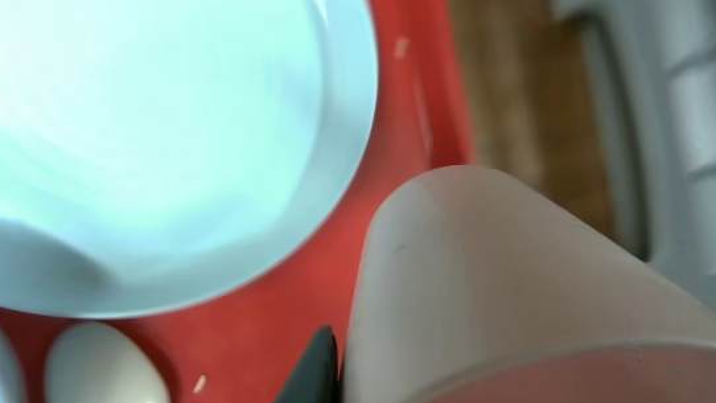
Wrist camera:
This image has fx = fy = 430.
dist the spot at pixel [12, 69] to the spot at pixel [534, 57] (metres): 0.238
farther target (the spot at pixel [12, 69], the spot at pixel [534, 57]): spot at pixel [534, 57]
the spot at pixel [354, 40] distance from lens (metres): 0.174
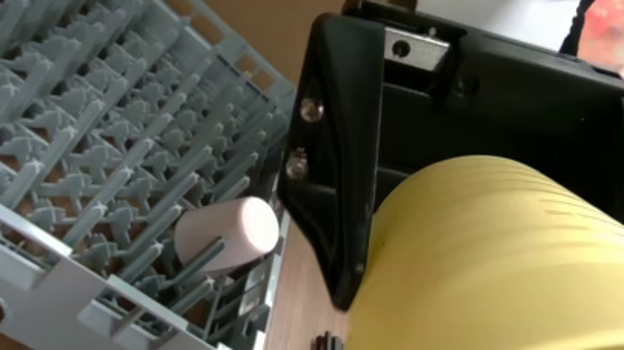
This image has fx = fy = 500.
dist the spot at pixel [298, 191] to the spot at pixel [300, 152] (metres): 0.014
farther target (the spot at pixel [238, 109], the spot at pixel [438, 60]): spot at pixel [238, 109]
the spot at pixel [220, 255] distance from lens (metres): 0.463
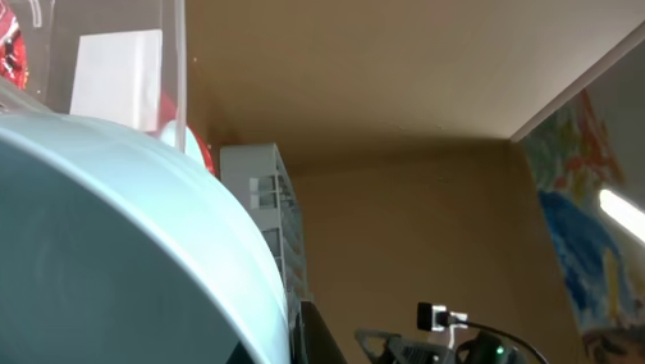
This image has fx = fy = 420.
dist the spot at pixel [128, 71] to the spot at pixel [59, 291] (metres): 0.207
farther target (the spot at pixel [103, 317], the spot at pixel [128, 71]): spot at pixel [128, 71]
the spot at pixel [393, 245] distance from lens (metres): 1.228
